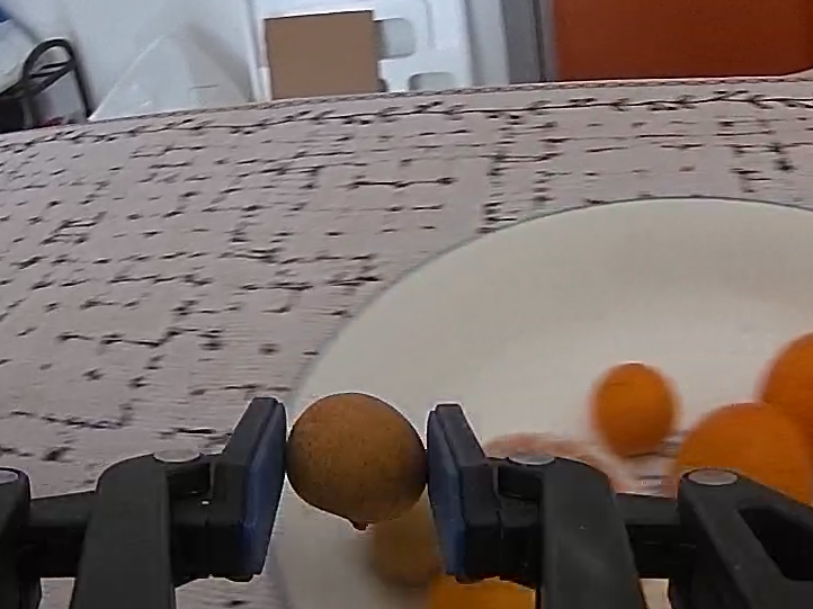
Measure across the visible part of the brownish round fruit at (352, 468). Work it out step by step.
Actual span ≈ 1.9 cm
Edges: (332, 513), (384, 402)
Span in pixels = √((384 − 332)² + (513 − 402)²) = 123 px
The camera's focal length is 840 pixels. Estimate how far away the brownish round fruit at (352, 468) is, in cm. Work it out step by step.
Distance = focal length × actual span / span in pixels = 840 × 1.9 / 123 = 13.0 cm
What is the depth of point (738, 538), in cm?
7.3
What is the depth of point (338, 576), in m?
0.171
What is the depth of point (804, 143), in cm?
34.5
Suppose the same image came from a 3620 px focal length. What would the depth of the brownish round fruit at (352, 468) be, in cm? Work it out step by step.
Distance = focal length × actual span / span in pixels = 3620 × 1.9 / 123 = 55.9 cm
